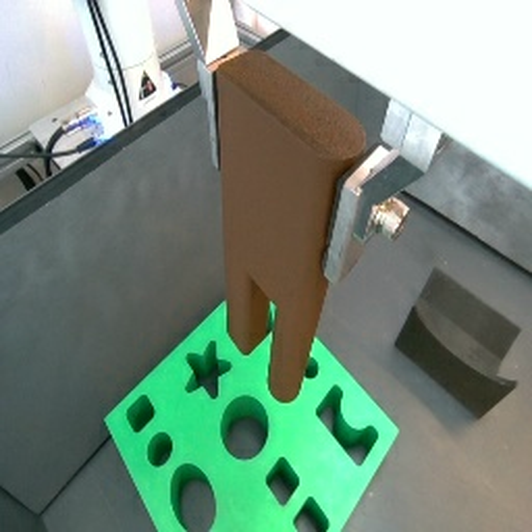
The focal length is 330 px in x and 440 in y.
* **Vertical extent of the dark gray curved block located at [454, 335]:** 2.6 inches
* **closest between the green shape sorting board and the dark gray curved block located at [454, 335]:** The green shape sorting board
